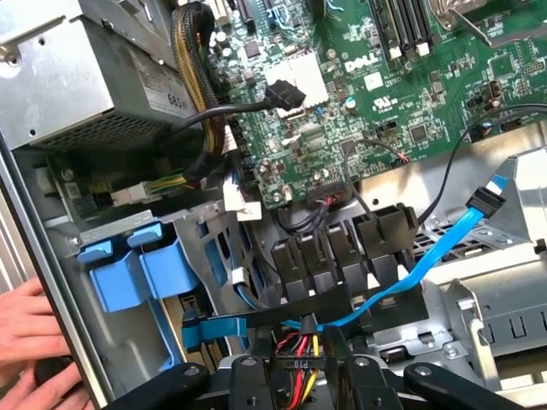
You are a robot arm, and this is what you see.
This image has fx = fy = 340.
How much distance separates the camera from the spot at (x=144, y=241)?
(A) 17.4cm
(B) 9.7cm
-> A
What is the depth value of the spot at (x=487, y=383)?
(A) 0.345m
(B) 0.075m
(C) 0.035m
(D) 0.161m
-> D
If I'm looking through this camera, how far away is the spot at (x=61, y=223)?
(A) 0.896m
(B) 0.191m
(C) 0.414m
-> B
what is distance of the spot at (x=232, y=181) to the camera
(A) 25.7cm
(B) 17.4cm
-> A
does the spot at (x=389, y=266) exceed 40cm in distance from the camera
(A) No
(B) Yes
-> A
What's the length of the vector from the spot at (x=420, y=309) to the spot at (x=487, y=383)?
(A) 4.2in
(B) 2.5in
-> B
